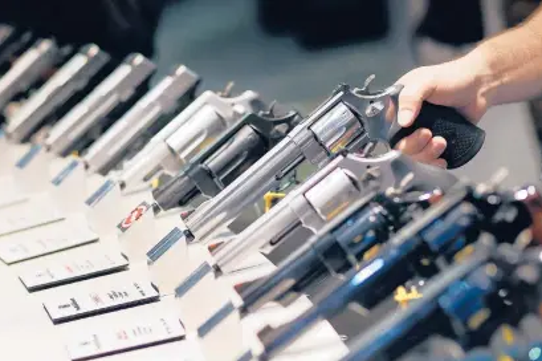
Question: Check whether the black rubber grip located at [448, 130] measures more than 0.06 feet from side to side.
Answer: Yes.

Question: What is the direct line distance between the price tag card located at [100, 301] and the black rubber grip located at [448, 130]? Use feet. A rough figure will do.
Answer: Close to 1 foot.

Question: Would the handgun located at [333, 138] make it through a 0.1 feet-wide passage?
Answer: No.

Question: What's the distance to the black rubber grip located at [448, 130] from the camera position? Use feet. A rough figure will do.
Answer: It's roughly 4 feet from the lens.

